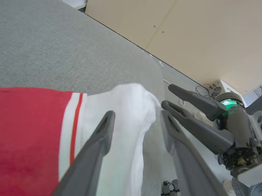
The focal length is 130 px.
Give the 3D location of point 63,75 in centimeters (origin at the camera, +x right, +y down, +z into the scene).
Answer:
(-9.4, -3.2, 19.0)

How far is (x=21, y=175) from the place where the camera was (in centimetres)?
10.2

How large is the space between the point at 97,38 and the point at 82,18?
0.287 ft

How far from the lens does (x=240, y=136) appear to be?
128mm

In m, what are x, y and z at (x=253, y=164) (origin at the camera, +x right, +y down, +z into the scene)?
(0.107, 0.058, 0.113)

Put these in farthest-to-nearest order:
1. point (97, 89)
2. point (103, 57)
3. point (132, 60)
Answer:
point (132, 60)
point (103, 57)
point (97, 89)

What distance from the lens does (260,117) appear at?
12.8 centimetres

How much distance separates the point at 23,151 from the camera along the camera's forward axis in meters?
0.106

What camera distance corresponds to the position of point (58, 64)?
7.79 inches

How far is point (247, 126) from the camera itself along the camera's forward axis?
0.434 ft

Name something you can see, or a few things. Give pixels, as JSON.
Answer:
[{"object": "sleeve", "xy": [129, 108]}]

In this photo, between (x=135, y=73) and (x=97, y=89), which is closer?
(x=97, y=89)

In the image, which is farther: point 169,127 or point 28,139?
point 28,139

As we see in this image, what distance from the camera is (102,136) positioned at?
0.079 metres

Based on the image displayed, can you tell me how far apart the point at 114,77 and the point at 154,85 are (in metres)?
0.117

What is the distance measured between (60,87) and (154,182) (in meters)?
0.173

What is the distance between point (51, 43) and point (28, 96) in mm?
133

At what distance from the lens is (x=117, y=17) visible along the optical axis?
1.033 metres
